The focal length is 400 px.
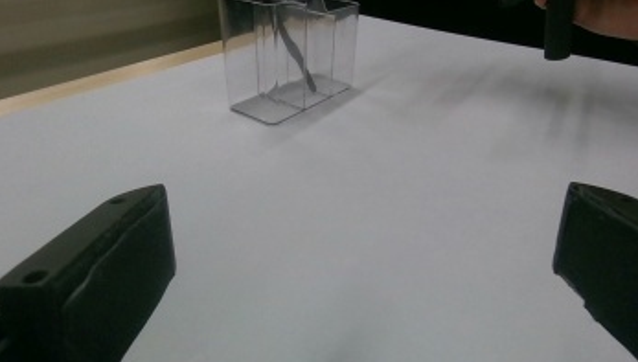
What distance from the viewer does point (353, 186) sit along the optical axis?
0.28 m

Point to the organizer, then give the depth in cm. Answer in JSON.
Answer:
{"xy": [287, 50], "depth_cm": 32.3}

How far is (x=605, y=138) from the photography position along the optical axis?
0.35 meters

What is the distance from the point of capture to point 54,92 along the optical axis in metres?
0.44

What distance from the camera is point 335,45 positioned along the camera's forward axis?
1.220ft

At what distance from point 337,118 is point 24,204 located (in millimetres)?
242

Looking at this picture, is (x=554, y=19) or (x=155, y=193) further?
(x=554, y=19)

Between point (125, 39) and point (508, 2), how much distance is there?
1.64m

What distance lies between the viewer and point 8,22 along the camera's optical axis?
125.6cm

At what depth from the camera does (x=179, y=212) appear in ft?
0.82

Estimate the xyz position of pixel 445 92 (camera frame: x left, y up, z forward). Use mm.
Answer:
(-136, 95, 424)

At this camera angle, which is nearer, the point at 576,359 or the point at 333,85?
the point at 576,359

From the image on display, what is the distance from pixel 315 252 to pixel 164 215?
147 mm

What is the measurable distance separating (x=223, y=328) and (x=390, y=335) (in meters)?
0.08

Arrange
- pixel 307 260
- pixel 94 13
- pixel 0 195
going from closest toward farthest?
pixel 307 260 < pixel 0 195 < pixel 94 13

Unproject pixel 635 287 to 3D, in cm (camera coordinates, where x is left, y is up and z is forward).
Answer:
(-5.7, -1.9, 7.1)

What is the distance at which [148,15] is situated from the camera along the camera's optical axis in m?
1.63

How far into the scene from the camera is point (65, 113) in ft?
1.17
